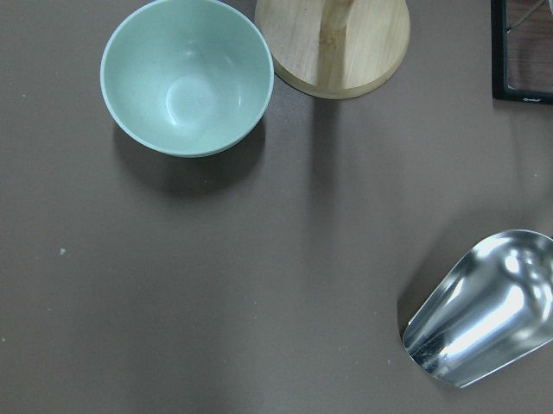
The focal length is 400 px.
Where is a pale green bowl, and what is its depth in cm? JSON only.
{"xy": [187, 78], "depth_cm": 36.0}
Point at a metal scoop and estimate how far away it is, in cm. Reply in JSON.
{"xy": [486, 316], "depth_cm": 33.5}
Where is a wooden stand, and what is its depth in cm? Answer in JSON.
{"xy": [337, 49], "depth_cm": 37.4}
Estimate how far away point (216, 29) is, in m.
0.341
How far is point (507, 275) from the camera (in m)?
0.342
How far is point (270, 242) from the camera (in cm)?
35.4
